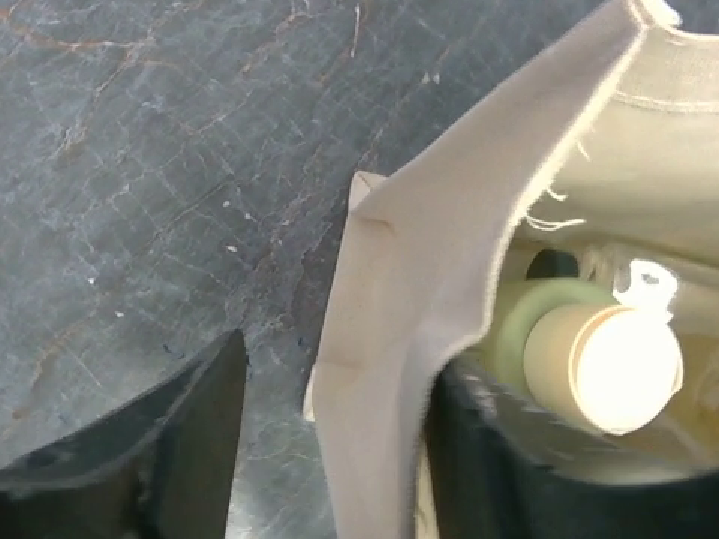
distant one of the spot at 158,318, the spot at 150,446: spot at 158,318
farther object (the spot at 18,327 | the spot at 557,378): spot at 18,327
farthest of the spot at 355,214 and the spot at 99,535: spot at 355,214
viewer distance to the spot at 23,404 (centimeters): 31.0
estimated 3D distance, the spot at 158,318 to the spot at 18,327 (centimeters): 7.4
